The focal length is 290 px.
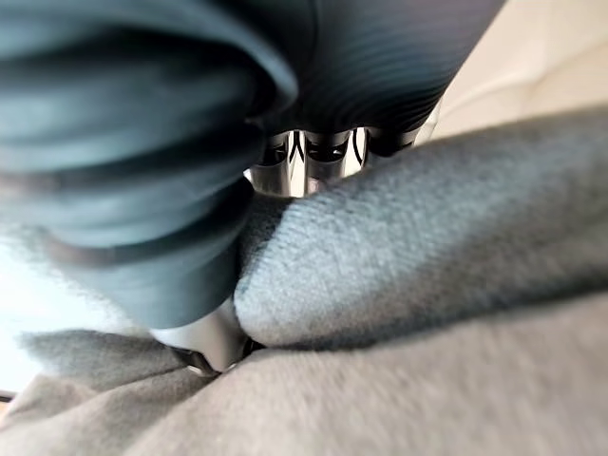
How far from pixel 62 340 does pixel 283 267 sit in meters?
0.069

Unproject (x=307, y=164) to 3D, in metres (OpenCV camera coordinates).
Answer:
(0.005, -0.033, 0.126)

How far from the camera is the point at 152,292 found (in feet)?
0.166

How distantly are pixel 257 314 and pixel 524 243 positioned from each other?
1.99 inches

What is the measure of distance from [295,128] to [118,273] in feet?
0.162

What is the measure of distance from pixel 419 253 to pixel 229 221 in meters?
0.035

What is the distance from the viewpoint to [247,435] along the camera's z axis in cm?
5.2

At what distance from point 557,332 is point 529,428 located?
0.047 feet

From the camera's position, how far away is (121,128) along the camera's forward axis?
0.116ft

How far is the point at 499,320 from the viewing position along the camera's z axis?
0.048m

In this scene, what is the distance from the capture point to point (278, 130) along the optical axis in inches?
2.70

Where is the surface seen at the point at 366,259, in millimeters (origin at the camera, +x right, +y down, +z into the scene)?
(13, 4, 55)

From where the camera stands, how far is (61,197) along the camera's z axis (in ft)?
0.129

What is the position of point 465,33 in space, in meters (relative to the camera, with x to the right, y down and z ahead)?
(0.032, -0.039, 0.054)

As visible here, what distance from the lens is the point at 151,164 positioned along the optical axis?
4.0cm

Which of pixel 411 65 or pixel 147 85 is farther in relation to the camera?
pixel 411 65

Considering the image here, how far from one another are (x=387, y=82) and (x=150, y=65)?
1.82 inches

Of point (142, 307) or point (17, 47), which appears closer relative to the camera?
point (17, 47)

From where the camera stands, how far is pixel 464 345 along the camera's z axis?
0.047 m

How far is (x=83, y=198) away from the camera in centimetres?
3.9

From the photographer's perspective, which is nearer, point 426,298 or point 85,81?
point 85,81
